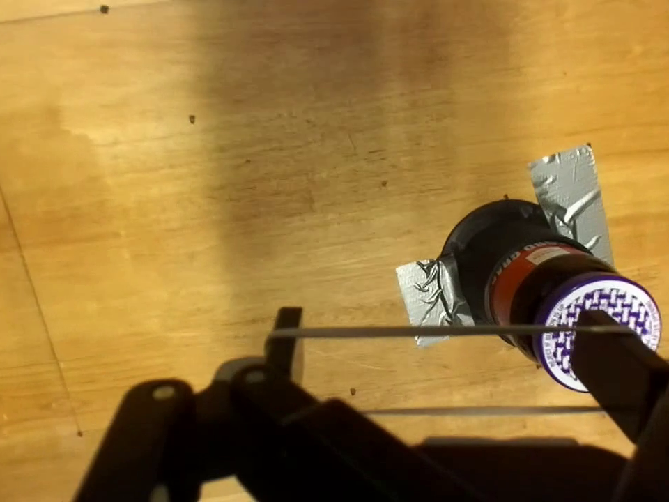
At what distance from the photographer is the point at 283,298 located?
392 mm

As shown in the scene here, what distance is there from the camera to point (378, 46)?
1.162ft

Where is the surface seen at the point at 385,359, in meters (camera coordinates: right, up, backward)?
(0.040, -0.087, -0.408)

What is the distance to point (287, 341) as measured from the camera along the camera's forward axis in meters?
0.133

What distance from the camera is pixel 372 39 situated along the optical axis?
13.89 inches

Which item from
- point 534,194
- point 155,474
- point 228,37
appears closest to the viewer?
point 155,474

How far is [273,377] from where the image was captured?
0.115 m

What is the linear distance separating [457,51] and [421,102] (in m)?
0.042

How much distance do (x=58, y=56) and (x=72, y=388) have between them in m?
0.245

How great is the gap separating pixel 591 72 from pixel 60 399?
1.540 ft

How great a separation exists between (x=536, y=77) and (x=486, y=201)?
0.094 m

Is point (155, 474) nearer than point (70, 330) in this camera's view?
Yes

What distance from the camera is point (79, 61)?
0.349 meters

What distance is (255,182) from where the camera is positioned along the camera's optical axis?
0.372m

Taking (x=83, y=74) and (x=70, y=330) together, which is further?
(x=70, y=330)

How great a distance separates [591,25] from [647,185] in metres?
0.126

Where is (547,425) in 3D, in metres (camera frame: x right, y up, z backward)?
(0.181, -0.149, -0.431)

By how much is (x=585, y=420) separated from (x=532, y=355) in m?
0.198

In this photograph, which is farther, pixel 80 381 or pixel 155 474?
pixel 80 381

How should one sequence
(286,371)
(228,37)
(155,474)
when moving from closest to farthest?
(155,474), (286,371), (228,37)

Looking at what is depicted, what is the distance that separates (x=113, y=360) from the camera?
39.9cm

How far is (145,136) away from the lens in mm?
362

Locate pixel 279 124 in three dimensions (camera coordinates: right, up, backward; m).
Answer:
(-0.039, 0.090, -0.363)
